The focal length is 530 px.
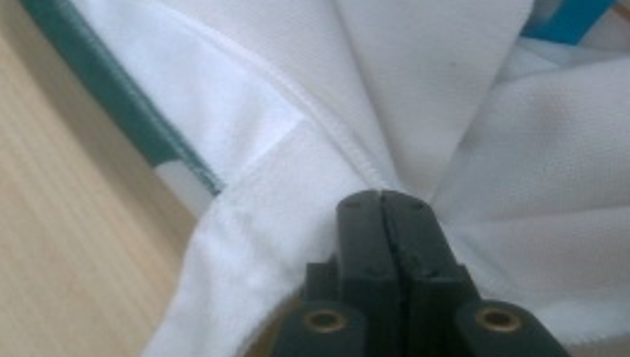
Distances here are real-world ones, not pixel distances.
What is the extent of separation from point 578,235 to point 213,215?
9.7cm

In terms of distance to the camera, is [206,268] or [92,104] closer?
[206,268]

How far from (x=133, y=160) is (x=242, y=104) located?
0.032m

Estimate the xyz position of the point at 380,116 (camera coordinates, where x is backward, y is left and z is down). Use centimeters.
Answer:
(-15.6, -1.9, -1.8)

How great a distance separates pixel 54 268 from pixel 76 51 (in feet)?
0.182

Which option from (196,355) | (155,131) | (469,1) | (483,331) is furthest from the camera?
(469,1)

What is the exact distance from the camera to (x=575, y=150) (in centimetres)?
14.6

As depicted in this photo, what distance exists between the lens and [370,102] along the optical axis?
0.468 feet

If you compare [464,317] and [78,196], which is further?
[78,196]

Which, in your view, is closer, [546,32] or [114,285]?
[114,285]

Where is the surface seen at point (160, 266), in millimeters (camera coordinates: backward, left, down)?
(-126, 37, 21)

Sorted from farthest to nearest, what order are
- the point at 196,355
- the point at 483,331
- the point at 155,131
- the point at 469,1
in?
the point at 469,1 > the point at 155,131 > the point at 196,355 > the point at 483,331

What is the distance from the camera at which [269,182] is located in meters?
0.111

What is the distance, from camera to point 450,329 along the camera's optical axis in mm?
71

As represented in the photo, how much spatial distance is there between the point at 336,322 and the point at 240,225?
4.0cm

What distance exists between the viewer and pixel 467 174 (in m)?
0.155

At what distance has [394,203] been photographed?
103 mm

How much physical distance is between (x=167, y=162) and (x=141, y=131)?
1.1 centimetres

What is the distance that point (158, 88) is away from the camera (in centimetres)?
12.7

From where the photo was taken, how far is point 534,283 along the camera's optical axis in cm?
14.2

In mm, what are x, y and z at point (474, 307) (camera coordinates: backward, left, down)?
(-73, -22, 18)

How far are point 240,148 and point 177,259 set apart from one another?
2.8 centimetres

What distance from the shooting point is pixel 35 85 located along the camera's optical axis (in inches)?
5.82
